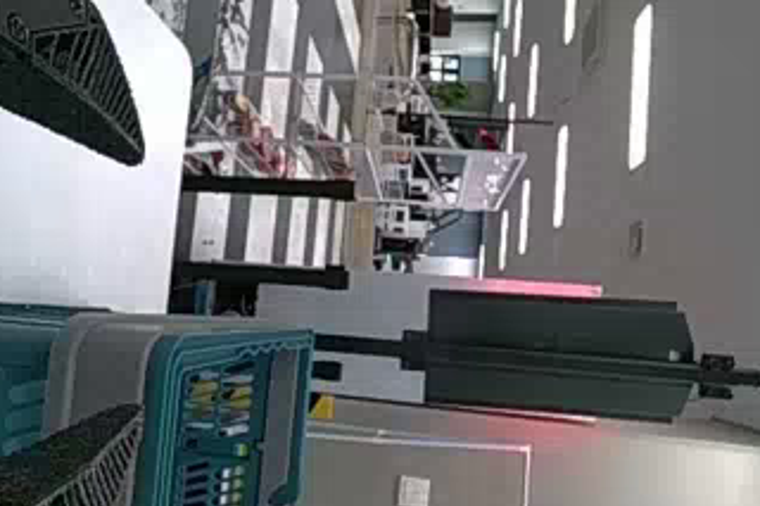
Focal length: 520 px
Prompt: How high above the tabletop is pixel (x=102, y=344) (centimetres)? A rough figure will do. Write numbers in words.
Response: twenty-one centimetres

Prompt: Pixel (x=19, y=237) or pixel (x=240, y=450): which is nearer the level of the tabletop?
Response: pixel (x=19, y=237)

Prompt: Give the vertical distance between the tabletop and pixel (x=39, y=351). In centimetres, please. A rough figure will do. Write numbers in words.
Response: seventeen centimetres

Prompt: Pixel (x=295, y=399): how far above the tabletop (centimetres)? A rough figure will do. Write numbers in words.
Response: twenty-two centimetres

